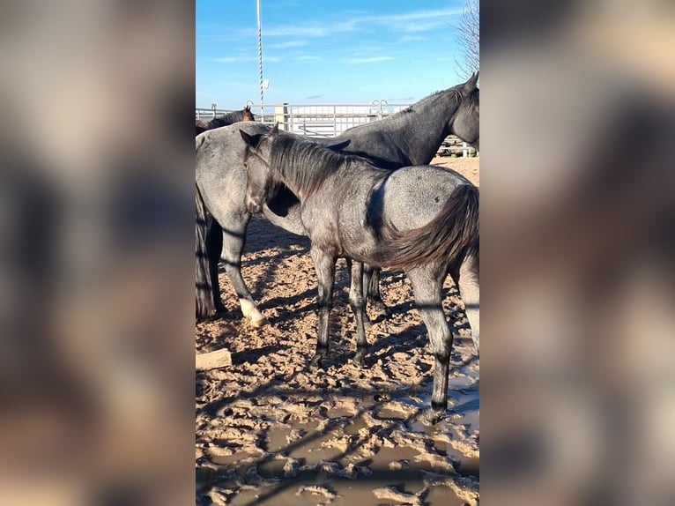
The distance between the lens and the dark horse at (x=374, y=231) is 4.2 meters.
